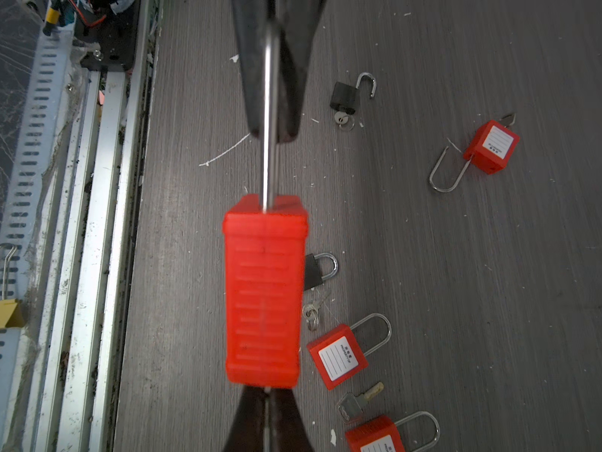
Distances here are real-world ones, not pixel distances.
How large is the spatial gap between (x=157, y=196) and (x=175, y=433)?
22.6 cm

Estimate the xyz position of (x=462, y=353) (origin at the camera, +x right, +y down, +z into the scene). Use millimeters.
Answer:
(167, 126, 292)

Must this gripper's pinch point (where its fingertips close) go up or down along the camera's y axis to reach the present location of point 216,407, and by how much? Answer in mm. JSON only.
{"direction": "down", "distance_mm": 115}

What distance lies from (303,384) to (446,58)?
0.423 m

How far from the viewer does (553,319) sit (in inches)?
12.53

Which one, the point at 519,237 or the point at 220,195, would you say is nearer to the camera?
the point at 220,195

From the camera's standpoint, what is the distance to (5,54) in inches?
10.31

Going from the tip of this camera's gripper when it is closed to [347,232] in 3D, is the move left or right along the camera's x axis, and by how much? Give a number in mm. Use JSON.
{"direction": "right", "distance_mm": 64}

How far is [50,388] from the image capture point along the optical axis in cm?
21.1

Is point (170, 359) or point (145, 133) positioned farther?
point (145, 133)

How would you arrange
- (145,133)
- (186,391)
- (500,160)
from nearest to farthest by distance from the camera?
(186,391) < (145,133) < (500,160)

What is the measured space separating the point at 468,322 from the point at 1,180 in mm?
530

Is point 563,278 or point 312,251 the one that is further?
point 563,278

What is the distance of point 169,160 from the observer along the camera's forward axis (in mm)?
279

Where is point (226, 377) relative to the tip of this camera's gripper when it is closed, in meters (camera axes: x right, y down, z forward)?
(-0.061, 0.091, 0.152)

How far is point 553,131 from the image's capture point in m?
0.372

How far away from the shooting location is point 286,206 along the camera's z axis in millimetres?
67

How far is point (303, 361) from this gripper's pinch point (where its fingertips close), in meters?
0.186

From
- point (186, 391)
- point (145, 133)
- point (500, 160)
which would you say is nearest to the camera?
point (186, 391)

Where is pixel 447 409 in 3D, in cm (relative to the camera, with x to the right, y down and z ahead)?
(14.6, 17.3, 27.8)

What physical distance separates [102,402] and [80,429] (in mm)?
28

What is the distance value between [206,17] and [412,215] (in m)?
0.356

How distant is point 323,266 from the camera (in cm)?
28.4

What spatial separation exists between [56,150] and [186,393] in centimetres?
28.6

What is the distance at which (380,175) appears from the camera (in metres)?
0.319

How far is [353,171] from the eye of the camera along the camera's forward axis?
314 mm

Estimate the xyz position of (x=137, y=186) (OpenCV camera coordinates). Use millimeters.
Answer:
(-188, -43, 269)
